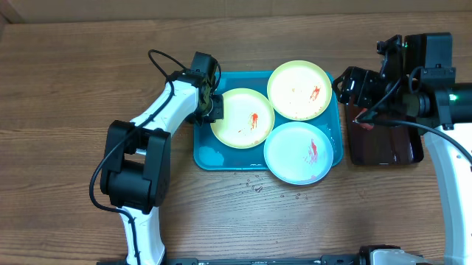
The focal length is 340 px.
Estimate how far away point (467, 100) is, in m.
0.429
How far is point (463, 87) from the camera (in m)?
0.437
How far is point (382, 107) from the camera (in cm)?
58.1
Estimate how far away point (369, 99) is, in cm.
59.7
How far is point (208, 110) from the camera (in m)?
0.819
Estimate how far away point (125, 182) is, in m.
0.515
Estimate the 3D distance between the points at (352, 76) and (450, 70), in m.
0.157
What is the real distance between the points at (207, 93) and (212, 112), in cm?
13.1
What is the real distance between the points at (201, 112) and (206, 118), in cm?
4.5
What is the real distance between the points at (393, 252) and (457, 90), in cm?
34.7
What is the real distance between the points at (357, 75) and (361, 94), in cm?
3.9
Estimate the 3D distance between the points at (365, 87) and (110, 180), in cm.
45.2
